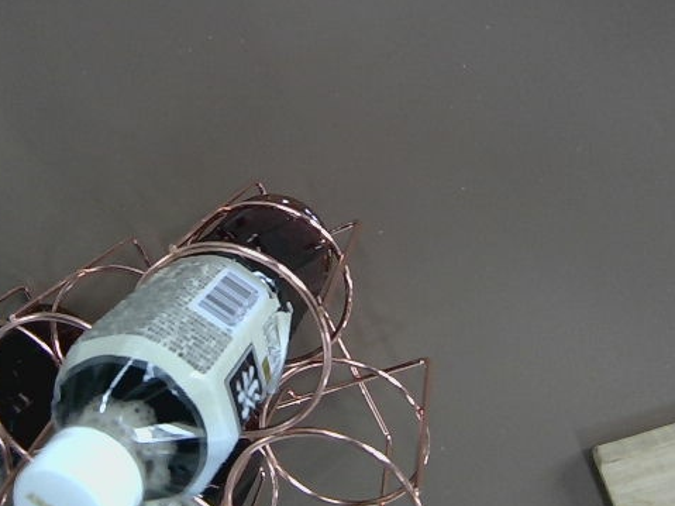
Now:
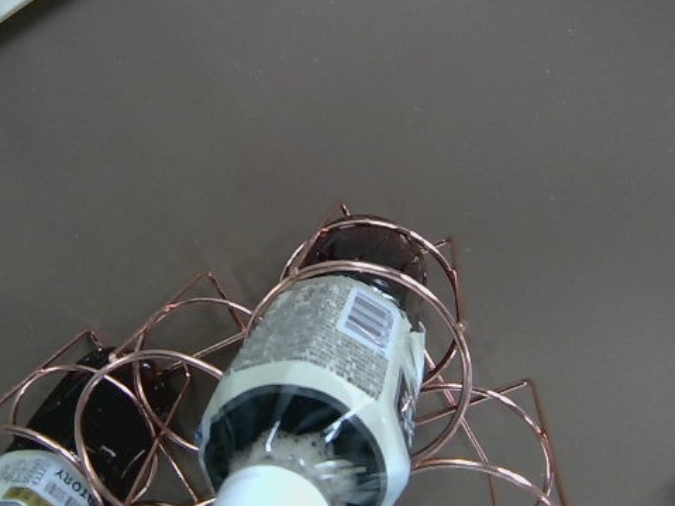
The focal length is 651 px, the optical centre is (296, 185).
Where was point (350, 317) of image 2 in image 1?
[208, 297]
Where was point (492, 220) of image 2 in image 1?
[405, 206]
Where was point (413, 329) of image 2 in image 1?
[281, 308]
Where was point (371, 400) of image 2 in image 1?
[198, 375]
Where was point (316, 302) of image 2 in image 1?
[181, 280]
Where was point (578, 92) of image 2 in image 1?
[493, 87]
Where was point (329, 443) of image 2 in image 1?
[151, 410]
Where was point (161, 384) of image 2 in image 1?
hidden
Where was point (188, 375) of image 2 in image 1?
hidden
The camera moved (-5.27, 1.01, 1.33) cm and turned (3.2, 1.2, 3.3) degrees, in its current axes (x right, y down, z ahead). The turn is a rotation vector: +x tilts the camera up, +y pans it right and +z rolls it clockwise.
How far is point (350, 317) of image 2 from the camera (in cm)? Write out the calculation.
In image 1: (208, 297)
Lens distortion: small
Without the rotation = (208, 297) rotated by (-3.2, -1.2, -3.3) degrees = (201, 341)
Shift in x = 201 − 350 = -149 px
Pixels from centre = 201 − 296 = -95 px
Depth = (focal length × move right − pixels from centre × move ahead) ÷ shift = (651 × (-5.27) − (-95) × 1.33) ÷ (-149) = (-3430.77 − (-126.35)) ÷ (-149) = -3304.42 ÷ (-149) = 22.2 cm
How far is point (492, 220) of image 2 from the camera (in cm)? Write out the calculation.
In image 1: (405, 206)
Lens distortion: small
Without the rotation = (405, 206) rotated by (-3.2, -1.2, -3.3) degrees = (393, 236)
Shift in x = 393 − 492 = -99 px
Pixels from centre = 393 − 296 = 97 px
Depth = (focal length × move right − pixels from centre × move ahead) ÷ shift = (651 × (-5.27) − 97 × 1.33) ÷ (-99) = (-3430.77 − 129.01) ÷ (-99) = -3559.78 ÷ (-99) = 36.0 cm
